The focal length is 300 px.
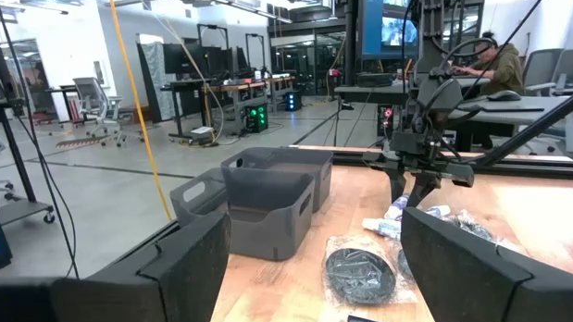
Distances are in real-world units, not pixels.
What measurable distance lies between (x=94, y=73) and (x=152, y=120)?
1238 mm

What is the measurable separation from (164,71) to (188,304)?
4958 millimetres

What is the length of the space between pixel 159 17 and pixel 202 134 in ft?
7.95

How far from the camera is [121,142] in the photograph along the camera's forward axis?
4.30m

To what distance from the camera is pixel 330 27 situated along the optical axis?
5.00 metres

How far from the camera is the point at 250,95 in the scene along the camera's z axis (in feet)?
15.56

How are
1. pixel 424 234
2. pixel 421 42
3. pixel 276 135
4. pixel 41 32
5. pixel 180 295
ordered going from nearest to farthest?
pixel 180 295 → pixel 424 234 → pixel 421 42 → pixel 276 135 → pixel 41 32

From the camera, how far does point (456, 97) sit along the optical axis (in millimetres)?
449

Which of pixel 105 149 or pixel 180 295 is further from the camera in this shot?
pixel 105 149

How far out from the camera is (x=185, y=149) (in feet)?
12.47

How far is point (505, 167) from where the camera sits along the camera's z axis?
65.8 centimetres

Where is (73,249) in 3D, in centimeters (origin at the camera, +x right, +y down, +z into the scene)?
(-132.0, 54.8, 183.5)

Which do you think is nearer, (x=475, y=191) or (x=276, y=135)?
(x=475, y=191)

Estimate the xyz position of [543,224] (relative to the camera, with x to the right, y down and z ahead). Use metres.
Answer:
(0.397, 0.098, 0.455)

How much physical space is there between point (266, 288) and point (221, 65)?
441.4cm

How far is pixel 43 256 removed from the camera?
6.006ft

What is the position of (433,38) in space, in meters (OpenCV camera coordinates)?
(0.275, -0.229, 0.557)

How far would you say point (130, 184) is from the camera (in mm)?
2857

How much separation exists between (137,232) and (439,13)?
206.6 centimetres

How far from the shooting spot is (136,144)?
443.1cm

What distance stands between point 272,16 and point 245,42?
635mm

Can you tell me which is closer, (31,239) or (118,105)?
(31,239)

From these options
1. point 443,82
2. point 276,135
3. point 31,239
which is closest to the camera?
point 443,82
